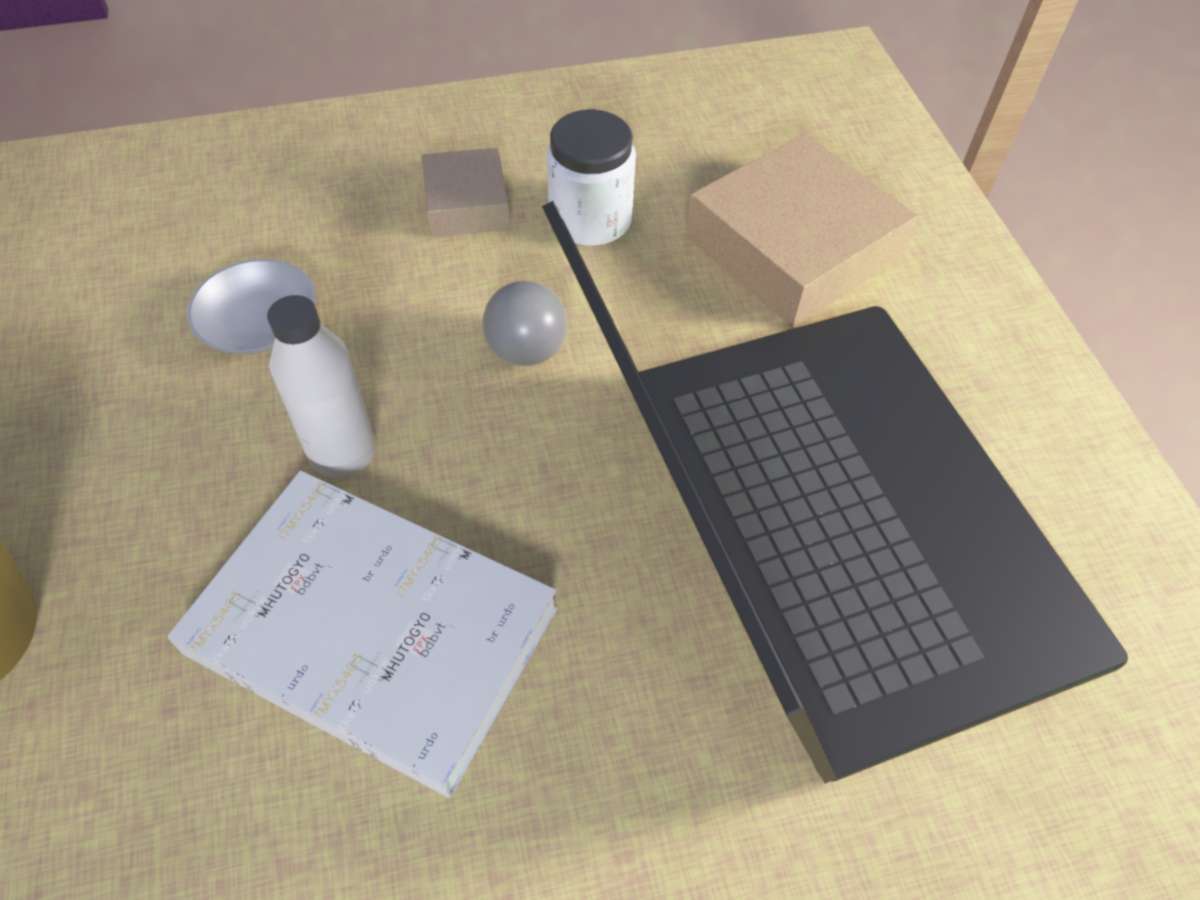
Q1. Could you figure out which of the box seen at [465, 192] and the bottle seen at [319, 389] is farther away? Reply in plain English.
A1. The box, it's more distant.

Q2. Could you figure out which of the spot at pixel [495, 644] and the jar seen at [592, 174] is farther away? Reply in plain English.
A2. The jar seen at [592, 174], it's more distant.

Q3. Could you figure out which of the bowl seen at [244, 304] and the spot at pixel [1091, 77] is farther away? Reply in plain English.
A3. The spot at pixel [1091, 77], it's more distant.

